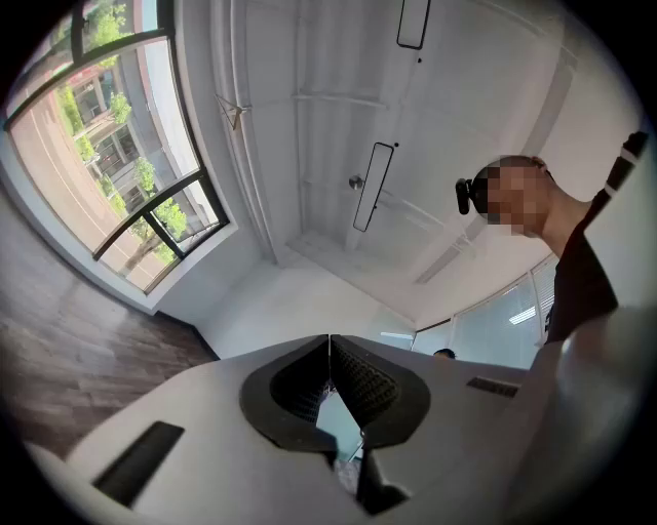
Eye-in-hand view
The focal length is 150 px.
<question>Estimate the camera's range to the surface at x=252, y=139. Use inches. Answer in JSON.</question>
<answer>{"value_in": 43.2}</answer>
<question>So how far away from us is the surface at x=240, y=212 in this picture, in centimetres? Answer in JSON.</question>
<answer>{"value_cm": 195.3}</answer>
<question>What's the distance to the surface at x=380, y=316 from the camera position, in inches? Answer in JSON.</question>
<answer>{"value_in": 97.0}</answer>
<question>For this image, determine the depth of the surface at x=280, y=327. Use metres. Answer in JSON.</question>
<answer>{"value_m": 2.265}</answer>
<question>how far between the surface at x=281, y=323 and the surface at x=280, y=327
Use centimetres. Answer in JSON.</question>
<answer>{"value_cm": 6.8}</answer>
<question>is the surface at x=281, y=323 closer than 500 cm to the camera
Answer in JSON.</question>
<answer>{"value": true}</answer>
